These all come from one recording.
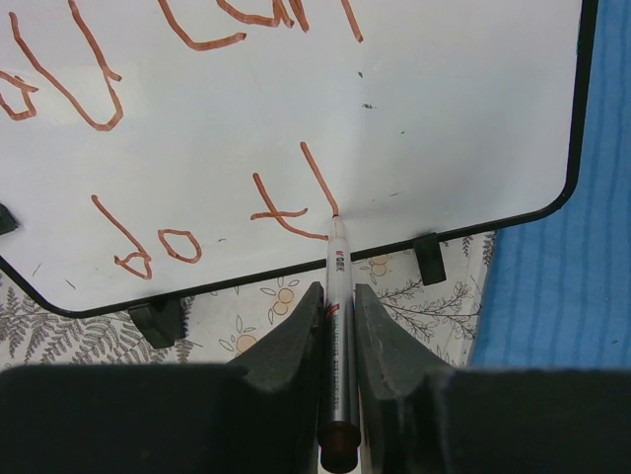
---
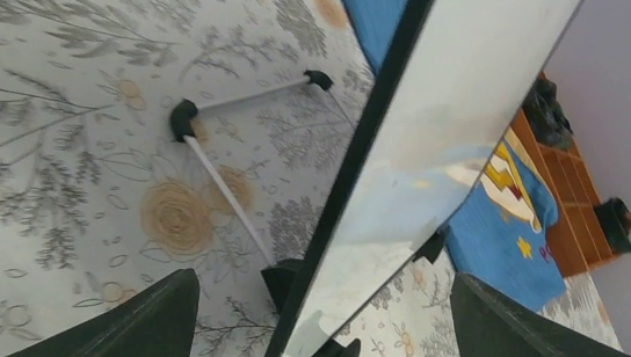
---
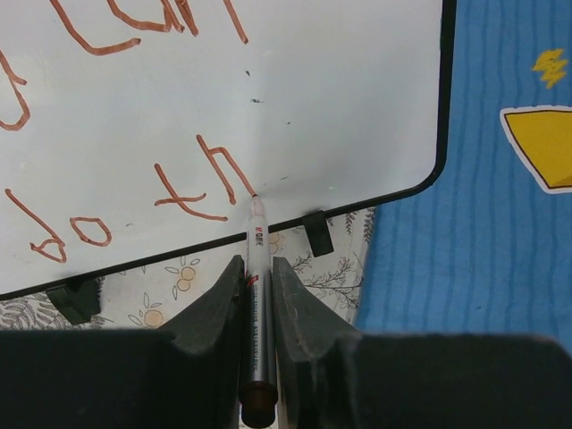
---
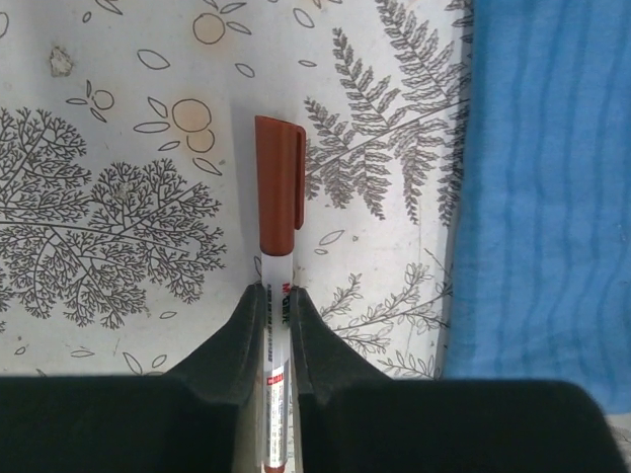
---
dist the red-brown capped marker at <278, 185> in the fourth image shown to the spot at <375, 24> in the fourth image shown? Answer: Straight line: 54 millimeters.
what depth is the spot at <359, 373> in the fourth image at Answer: 78 millimeters, roughly.
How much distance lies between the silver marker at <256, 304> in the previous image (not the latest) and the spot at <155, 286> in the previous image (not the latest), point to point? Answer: Roughly 161 millimeters in a straight line.
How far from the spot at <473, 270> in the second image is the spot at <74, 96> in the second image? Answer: Roughly 340 millimeters in a straight line.
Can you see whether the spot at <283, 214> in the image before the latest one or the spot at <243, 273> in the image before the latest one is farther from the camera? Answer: The spot at <283, 214> in the image before the latest one is more distant.
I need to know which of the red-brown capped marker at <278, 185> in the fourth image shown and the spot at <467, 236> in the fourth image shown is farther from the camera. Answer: The spot at <467, 236> in the fourth image shown is deeper.
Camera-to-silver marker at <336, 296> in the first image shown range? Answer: I'd say 138 millimeters.
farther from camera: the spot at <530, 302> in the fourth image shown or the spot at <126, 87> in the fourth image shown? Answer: The spot at <530, 302> in the fourth image shown is the farther one.
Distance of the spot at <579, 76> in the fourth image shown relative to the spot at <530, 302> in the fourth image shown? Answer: They're about 77 millimeters apart.
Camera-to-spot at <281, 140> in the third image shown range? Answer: Estimated at 189 millimeters.
